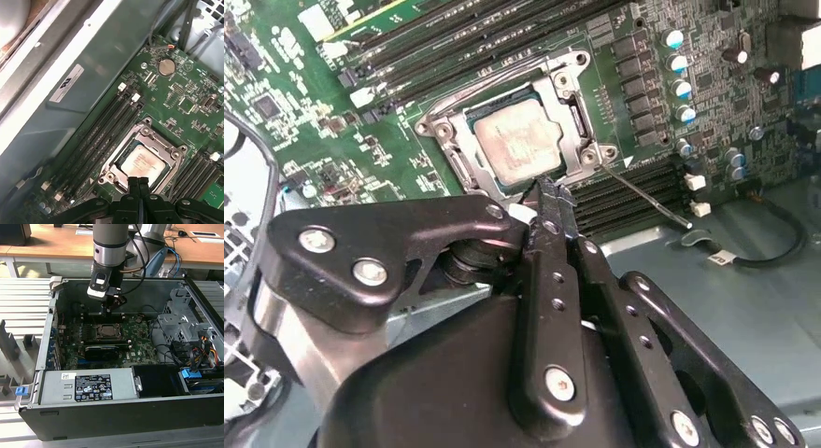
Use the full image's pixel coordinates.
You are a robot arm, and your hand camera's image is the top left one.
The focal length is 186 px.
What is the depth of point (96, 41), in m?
0.118
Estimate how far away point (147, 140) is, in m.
0.223
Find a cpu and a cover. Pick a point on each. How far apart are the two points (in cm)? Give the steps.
Cpu: pixel (141, 163), depth: about 22.1 cm
Cover: pixel (163, 142), depth: about 22.3 cm
Difference across the image: about 3.6 cm
Depth difference = 22.3 - 22.1 = 0.2 cm
Distance = sqrt(difference across the image^2 + depth difference^2) = sqrt(3.6^2 + 0.2^2) = 3.6 cm
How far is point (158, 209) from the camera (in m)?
0.097
